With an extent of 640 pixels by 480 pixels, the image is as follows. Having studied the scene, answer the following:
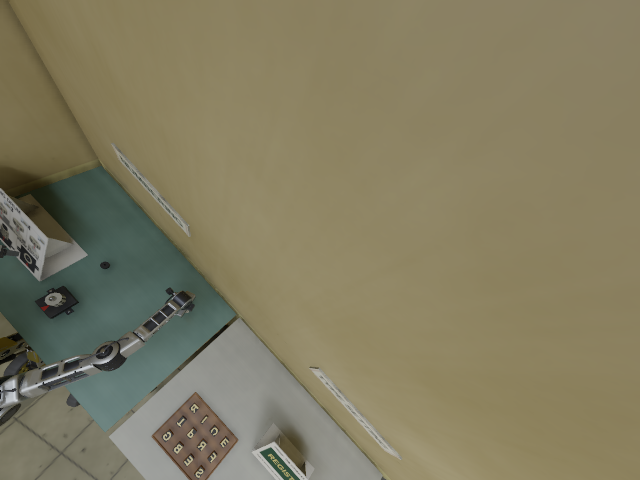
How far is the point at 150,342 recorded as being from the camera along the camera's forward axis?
1.159 m

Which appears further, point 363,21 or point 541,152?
point 363,21

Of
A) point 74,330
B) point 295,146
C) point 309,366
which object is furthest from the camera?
point 74,330

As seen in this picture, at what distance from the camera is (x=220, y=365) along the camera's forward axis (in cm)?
122.7

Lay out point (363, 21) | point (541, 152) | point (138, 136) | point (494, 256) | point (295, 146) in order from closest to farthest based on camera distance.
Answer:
point (541, 152), point (363, 21), point (494, 256), point (295, 146), point (138, 136)

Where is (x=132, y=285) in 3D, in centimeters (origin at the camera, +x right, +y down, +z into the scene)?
(-93.3, 22.6, 122.0)

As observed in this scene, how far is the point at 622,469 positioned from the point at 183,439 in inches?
53.82

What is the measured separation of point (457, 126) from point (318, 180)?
17.7 centimetres

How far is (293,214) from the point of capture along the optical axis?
1.381ft

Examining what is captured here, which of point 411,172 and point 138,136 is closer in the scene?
point 411,172

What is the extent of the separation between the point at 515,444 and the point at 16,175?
6.534ft

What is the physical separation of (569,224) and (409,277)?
6.70 inches

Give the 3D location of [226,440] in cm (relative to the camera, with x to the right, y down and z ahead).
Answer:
(-42.0, 90.1, 110.2)

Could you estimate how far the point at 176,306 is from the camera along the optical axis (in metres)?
1.030

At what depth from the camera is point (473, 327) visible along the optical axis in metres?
0.306

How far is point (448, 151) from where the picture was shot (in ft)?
0.686

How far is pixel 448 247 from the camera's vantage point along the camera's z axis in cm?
26.3

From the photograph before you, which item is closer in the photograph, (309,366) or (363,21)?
(363,21)

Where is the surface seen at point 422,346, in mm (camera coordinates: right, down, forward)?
(168, 174, 401)

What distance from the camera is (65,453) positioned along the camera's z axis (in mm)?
1473

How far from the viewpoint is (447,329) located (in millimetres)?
339

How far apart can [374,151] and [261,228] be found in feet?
1.125

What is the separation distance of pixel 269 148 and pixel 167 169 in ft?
1.695
